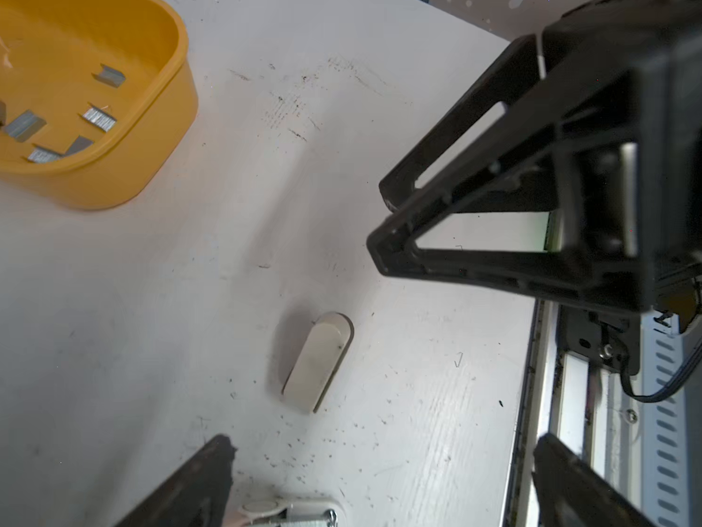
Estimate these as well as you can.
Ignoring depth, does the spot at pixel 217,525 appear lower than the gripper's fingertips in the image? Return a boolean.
true
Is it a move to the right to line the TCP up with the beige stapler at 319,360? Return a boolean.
false
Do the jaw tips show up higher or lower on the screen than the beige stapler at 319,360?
lower
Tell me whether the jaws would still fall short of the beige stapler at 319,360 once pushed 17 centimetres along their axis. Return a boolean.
false
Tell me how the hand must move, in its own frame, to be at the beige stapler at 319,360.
4.1 centimetres to the left; 6.4 centimetres down; 10.8 centimetres forward
